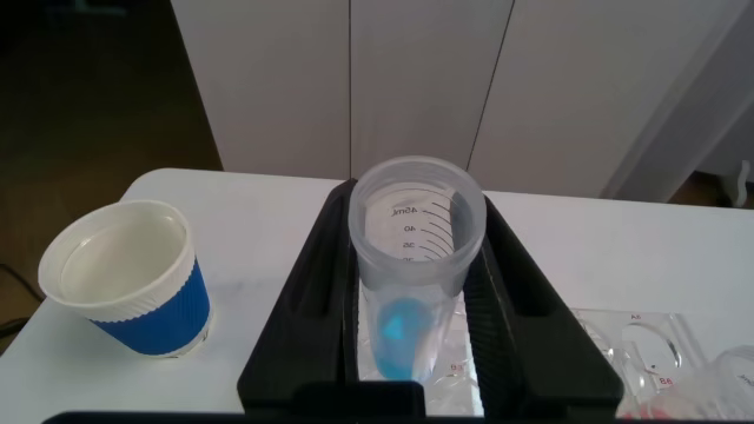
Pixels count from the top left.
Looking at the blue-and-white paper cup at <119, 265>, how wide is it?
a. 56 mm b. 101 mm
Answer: b
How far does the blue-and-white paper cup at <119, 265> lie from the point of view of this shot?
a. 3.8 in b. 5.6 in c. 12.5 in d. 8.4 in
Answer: d
